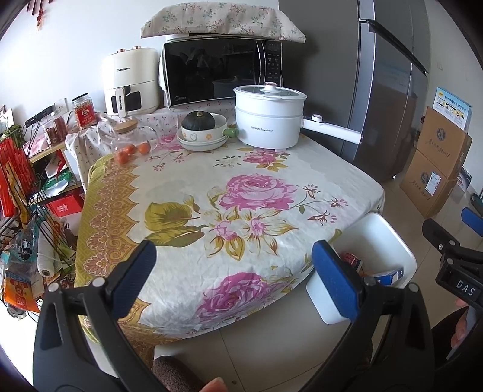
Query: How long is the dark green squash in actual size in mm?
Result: around 101 millimetres
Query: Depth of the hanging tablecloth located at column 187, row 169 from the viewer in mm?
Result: around 495 millimetres
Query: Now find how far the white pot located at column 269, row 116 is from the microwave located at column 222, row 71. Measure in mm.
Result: around 278 millimetres
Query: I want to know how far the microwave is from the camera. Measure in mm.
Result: around 572 millimetres
